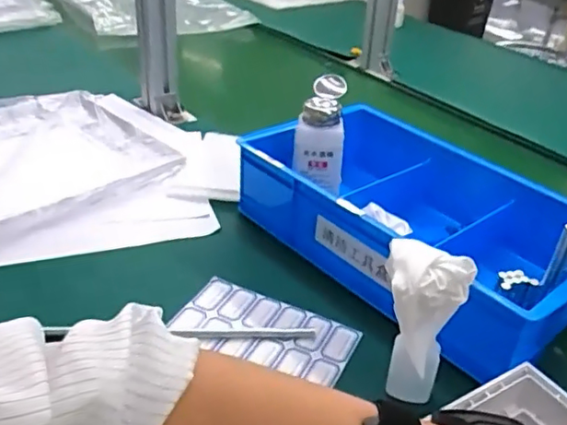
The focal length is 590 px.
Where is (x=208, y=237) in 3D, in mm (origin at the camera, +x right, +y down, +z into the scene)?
(-75, 25, 604)

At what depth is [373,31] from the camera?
1035mm

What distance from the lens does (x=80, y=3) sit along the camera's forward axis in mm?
1280

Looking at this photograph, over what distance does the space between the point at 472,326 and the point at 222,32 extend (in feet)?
3.10

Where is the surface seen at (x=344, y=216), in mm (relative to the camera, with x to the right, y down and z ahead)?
(53, 3, 505)

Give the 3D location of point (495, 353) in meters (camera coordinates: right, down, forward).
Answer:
(0.159, 0.106, 0.426)

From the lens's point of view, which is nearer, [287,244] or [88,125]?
[287,244]

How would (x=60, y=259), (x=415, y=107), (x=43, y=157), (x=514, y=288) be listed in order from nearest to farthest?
(x=514, y=288)
(x=60, y=259)
(x=43, y=157)
(x=415, y=107)

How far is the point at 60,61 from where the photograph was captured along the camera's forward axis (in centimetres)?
116.9

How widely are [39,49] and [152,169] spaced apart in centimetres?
63.0

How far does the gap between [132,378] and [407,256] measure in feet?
0.65

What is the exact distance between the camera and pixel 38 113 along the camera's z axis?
0.79m

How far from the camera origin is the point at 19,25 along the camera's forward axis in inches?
44.41

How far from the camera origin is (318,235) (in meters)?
0.55

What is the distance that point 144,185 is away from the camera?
667 millimetres

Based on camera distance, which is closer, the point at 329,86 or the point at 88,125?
the point at 329,86

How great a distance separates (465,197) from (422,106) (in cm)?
35.6

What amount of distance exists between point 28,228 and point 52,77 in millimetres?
708

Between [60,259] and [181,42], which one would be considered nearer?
[60,259]

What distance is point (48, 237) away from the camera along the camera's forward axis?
0.58 m

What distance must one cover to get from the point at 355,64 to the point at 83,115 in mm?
505

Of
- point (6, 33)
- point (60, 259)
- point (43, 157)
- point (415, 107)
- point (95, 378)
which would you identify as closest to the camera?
point (95, 378)

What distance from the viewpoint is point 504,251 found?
0.58 m
